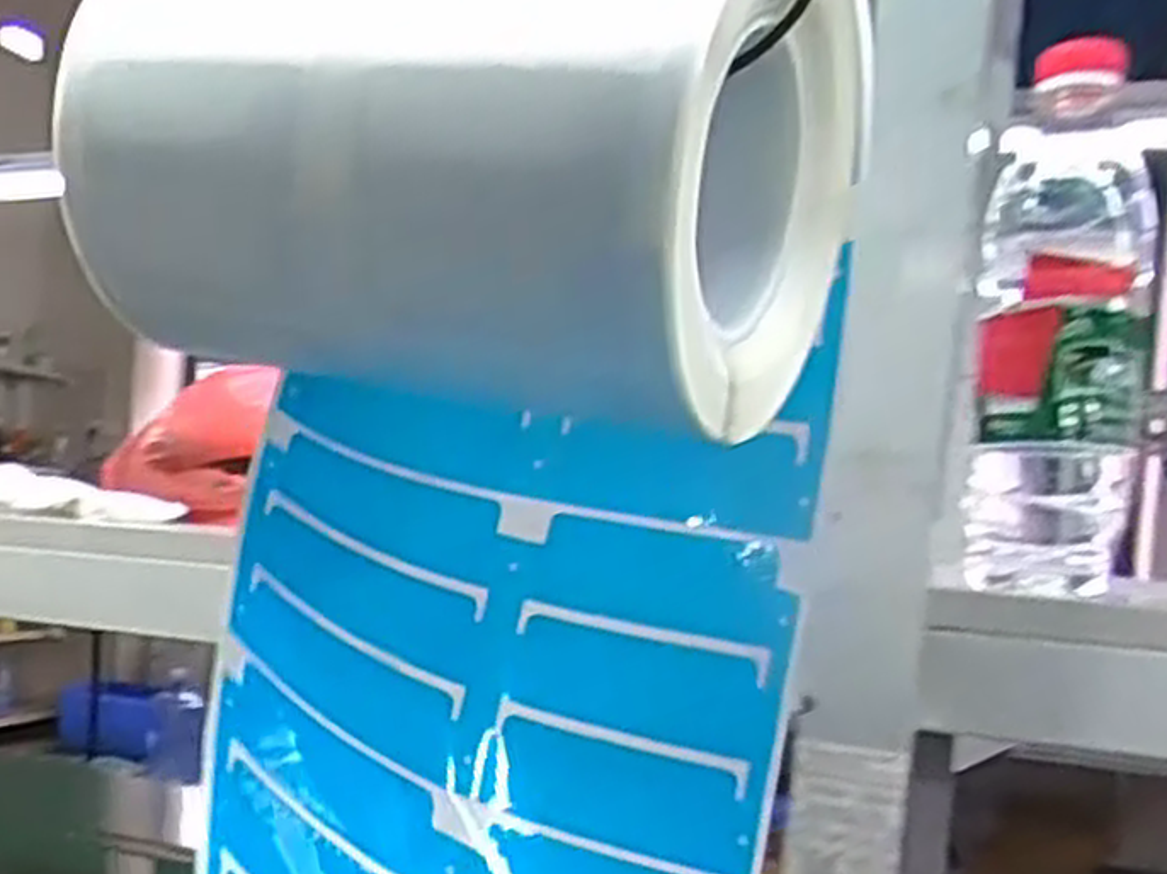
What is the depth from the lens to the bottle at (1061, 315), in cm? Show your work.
Opposite edges: (1085, 36), (1044, 594)
Physical size parallel to the image plane ~ 23.0 cm
Size in the image = sqrt((1085 - 1044)**2 + (594 - 36)**2) = 560 px
Focal length ~ 1300 px
Distance = focal length * physical size / size in the image = 1300 * 23.0 / 560 = 53.4 cm
